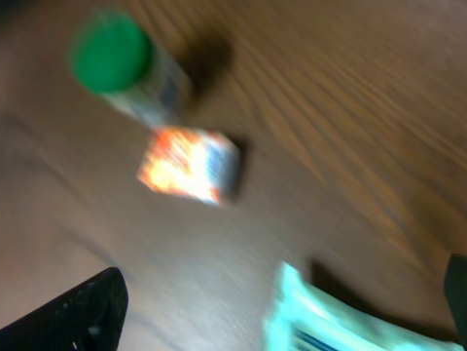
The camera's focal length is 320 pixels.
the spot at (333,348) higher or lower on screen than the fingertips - Lower.
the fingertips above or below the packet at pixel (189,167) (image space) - Below.
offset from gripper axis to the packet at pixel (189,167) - Left by 3.0 inches, then down by 1.3 inches.
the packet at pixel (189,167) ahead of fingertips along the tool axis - 6.6 inches.
